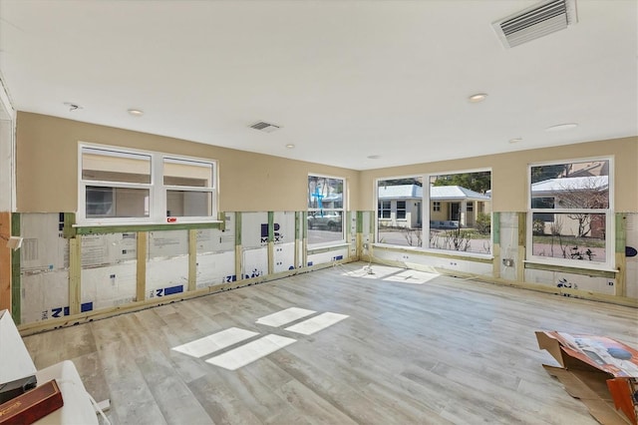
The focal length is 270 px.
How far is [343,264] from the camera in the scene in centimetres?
684

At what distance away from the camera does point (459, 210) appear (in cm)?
580

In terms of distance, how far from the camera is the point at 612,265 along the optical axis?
414 cm

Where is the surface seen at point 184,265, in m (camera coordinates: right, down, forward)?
(-2.10, 0.84, 4.26)

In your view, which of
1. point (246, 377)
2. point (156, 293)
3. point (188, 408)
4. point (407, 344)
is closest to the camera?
point (188, 408)

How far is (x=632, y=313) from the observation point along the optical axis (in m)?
3.69

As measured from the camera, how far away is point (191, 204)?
4492mm

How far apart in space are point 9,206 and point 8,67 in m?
1.54

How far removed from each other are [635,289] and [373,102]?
4.77m

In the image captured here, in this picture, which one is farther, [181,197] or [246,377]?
[181,197]

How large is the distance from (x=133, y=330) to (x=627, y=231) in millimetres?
6843

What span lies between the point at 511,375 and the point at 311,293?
2.83 m

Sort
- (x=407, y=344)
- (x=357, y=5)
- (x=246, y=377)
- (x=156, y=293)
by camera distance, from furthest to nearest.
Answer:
(x=156, y=293) > (x=407, y=344) > (x=246, y=377) > (x=357, y=5)

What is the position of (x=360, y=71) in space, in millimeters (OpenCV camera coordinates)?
(325, -1108, 2139)

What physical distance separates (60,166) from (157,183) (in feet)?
3.44

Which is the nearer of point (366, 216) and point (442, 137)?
point (442, 137)

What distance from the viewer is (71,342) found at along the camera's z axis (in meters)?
2.86

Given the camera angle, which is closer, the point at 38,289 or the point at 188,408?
the point at 188,408

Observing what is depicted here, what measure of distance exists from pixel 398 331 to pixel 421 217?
3753 millimetres

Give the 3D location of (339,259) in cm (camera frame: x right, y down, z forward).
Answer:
(52, 120, 688)

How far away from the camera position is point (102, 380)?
7.32 ft

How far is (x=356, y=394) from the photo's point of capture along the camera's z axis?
2.06 meters

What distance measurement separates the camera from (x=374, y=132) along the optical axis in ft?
12.5
